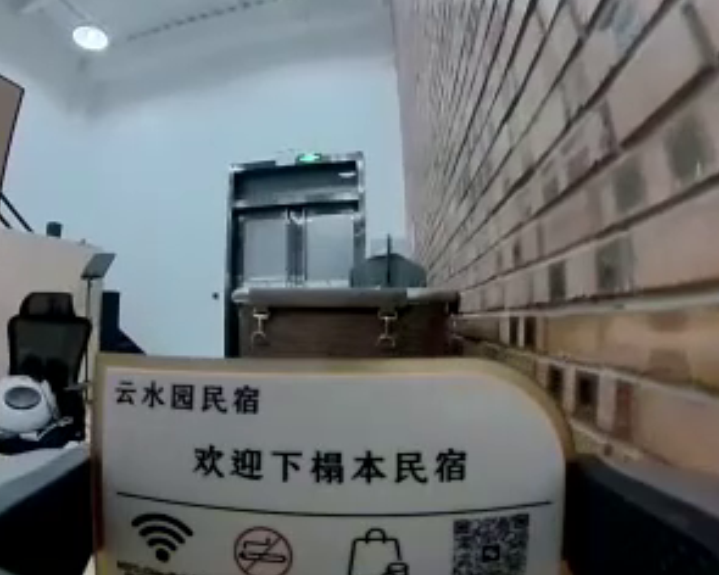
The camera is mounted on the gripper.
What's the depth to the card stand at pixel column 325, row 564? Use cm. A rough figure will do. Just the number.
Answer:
7
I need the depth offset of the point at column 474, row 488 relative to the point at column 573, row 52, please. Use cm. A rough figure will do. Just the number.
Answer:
-24
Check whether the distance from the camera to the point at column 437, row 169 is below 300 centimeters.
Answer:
Yes.
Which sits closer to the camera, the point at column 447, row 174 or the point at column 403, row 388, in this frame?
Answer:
point at column 403, row 388
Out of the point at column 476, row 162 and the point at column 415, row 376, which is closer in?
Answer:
point at column 415, row 376
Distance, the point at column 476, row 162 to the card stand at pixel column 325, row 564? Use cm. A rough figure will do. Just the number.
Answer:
84
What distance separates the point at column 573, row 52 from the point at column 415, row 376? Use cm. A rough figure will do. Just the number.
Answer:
40
